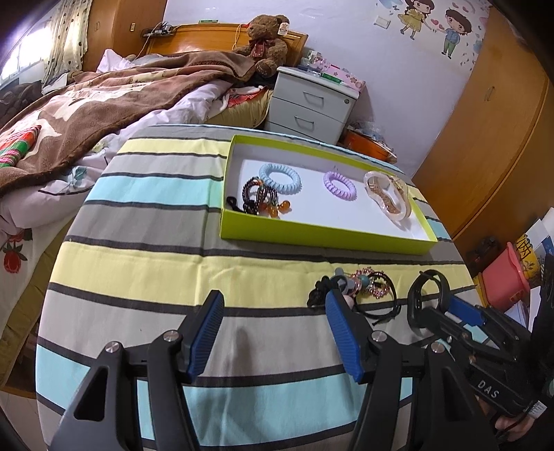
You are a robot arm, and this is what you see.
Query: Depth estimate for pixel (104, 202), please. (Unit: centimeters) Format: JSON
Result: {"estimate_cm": 17.3}
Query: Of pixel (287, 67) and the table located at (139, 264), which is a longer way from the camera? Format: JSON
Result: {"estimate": "pixel (287, 67)"}
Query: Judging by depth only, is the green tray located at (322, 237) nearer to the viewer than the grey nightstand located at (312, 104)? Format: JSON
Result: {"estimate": true}
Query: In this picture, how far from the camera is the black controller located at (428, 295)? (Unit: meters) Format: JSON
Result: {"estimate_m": 0.208}
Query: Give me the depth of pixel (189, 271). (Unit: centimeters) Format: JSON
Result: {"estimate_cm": 15.9}
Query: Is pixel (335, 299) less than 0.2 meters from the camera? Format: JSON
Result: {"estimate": true}
